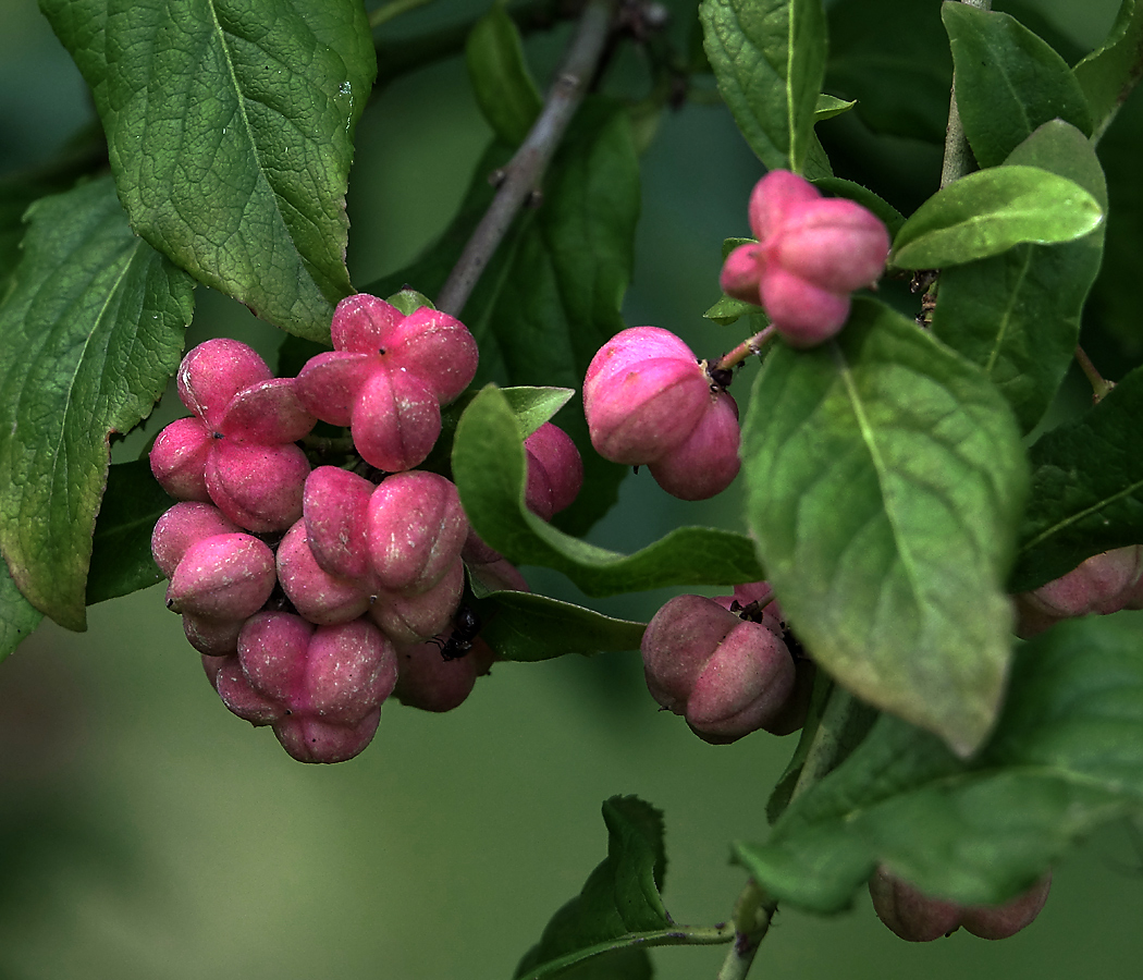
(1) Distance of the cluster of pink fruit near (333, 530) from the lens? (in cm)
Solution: About 14.3 cm.
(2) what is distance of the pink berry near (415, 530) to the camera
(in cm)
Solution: Estimated at 14.2 cm.
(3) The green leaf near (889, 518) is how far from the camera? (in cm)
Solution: The green leaf near (889, 518) sits about 12.4 cm away.
